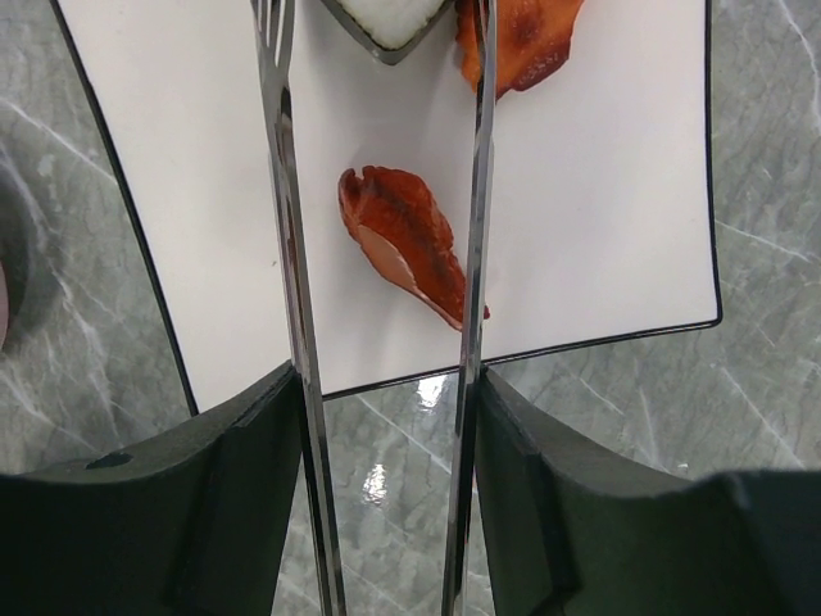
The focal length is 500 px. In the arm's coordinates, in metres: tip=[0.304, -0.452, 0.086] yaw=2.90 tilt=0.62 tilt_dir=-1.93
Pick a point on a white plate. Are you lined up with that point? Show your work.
White plate: at (603, 217)
Spot straight below the gripper: (384, 320)
Offset right in the picture ≈ 0.085 m
Offset up in the picture ≈ 0.040 m
Picture right, in the arm's axes = (cos(yaw), sin(yaw)) = (cos(2.90), sin(2.90)) = (-0.971, 0.239)
Picture up, in the arm's axes = (-sin(yaw), cos(yaw)) = (-0.239, -0.971)
Move = offset right × picture right + offset up × picture up = 0.085 × (-0.971, 0.239) + 0.040 × (-0.239, -0.971) = (-0.092, -0.019) m
New position = tip + move = (0.304, -0.452) + (-0.092, -0.019) = (0.212, -0.471) m
Distance to move = √((-0.092)² + (-0.019)²) = 0.094 m
Lined up (within 0.02 m)? 0.094 ≥ 0.02, so no
